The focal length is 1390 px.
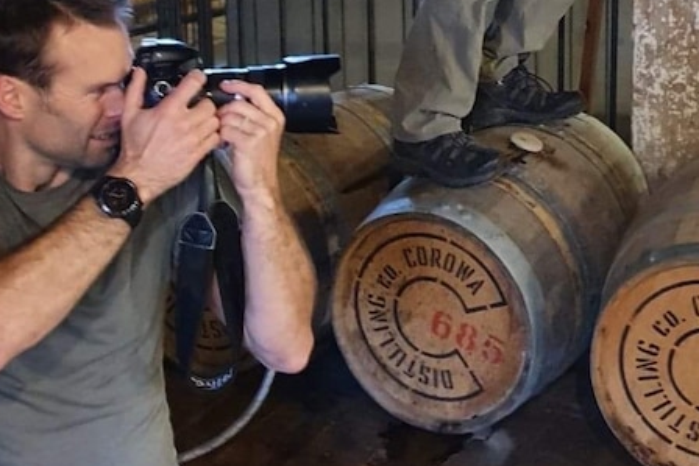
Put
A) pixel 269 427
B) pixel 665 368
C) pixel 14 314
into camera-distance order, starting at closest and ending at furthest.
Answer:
1. pixel 14 314
2. pixel 665 368
3. pixel 269 427

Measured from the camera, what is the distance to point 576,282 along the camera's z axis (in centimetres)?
284

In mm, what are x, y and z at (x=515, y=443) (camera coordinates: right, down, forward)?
(347, 440, 2898)

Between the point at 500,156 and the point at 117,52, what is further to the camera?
the point at 500,156

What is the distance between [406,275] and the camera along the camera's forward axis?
2811mm

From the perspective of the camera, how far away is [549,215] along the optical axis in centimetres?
283

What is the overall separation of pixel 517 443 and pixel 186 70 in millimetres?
1319

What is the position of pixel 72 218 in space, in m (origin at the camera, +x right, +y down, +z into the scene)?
(-0.34, -0.02, 1.77)

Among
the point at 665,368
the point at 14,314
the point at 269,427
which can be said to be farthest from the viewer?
the point at 269,427

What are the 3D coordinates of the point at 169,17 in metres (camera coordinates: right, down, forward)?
(-0.99, -1.19, 7.75)

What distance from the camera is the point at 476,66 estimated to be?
296 centimetres

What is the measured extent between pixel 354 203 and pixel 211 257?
1.27 m

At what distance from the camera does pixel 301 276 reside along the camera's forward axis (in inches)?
77.7

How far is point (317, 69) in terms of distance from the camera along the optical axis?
6.66 ft

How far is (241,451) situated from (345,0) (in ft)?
13.7

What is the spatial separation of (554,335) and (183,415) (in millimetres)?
860

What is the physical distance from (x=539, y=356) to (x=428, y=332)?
235 millimetres

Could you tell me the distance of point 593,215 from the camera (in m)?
2.96

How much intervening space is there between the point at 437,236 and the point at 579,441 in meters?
0.55

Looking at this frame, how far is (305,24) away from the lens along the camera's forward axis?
274 inches

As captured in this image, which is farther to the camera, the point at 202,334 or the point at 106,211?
the point at 202,334

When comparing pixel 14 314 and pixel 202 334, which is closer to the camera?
pixel 14 314

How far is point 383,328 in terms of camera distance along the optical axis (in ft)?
9.39
